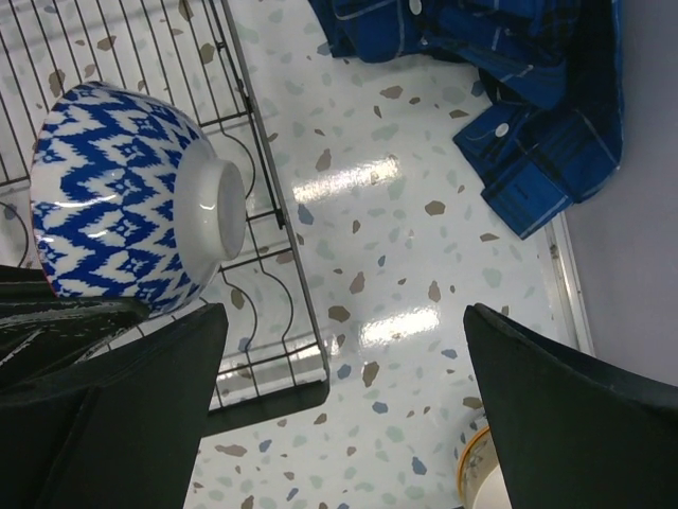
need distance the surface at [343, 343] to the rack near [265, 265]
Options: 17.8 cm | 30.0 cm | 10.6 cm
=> 10.6 cm
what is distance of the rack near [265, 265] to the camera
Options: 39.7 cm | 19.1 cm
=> 39.7 cm
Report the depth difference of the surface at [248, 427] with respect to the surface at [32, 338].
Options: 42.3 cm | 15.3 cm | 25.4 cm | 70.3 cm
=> 25.4 cm
